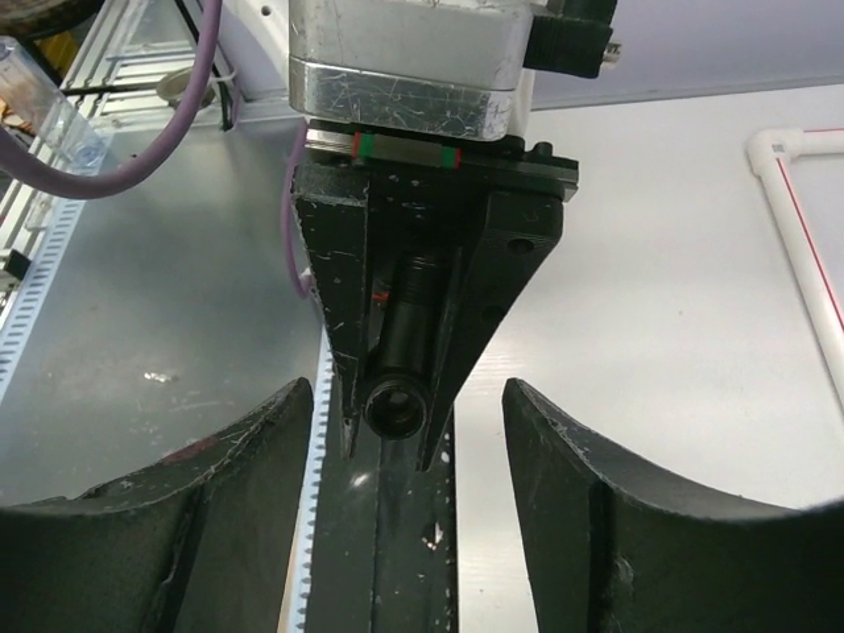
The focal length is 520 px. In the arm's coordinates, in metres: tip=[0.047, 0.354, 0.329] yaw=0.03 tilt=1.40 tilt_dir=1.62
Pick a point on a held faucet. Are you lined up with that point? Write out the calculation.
Held faucet: at (400, 402)
Spot straight below the gripper: (419, 423)
Gap right in the image: about -0.006 m
Gap up in the image: about 0.006 m
Image right, in the arm's axes = (cos(yaw), sin(yaw)) = (cos(0.03), sin(0.03)) = (1.000, 0.030)
Image up, in the arm's axes = (-sin(yaw), cos(yaw)) = (-0.030, 1.000)
Move = gap right * image right + gap up * image up = -0.006 * (1.000, 0.030) + 0.006 * (-0.030, 1.000) = (-0.006, 0.006) m
Goal = tip + move = (0.047, 0.354) + (-0.006, 0.006) = (0.041, 0.360) m
Distance to move = sqrt((-0.006)^2 + 0.006^2) = 0.008 m
Lined up (within 0.02 m)? 0.008 < 0.02, so yes
